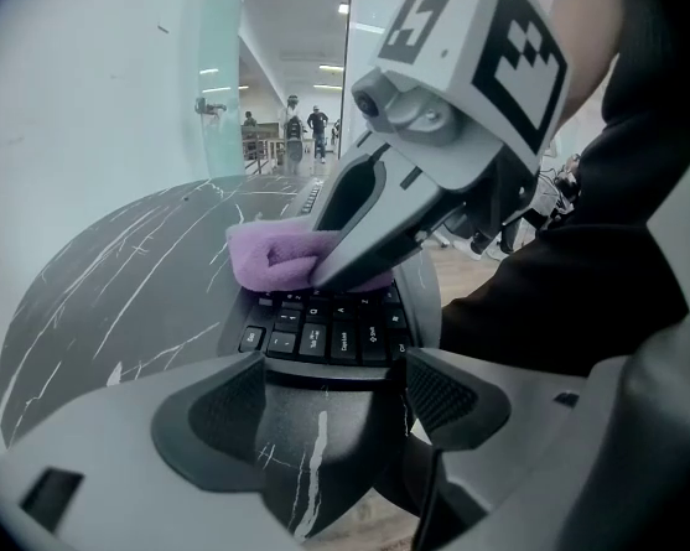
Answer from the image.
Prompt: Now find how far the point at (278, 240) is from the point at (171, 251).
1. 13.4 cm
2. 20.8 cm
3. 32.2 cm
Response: 2

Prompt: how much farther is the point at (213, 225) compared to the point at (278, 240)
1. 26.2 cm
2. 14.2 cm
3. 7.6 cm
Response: 2

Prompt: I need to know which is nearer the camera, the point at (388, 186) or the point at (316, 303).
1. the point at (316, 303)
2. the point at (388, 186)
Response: 2

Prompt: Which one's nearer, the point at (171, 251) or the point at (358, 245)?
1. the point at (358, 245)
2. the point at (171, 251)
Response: 1

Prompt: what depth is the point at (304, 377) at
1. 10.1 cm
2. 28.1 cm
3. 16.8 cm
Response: 1

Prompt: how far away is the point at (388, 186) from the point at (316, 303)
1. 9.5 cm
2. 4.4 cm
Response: 1

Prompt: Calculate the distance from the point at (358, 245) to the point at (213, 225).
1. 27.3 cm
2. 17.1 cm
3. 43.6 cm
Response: 1

